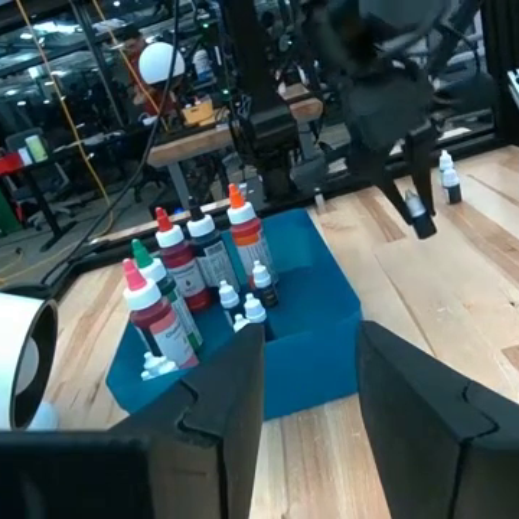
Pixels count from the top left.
> What distance is the red bottle at pixel (178, 257) from the robot's fingertips?
around 38.4 centimeters
> Estimate how much forward motion is left before the fingertips draw even with the pink-labelled bottle at pixel (162, 330).
around 23.9 centimeters
> Which way must you shift to be aligned with the pink-labelled bottle at pixel (162, 330): left or right?
left
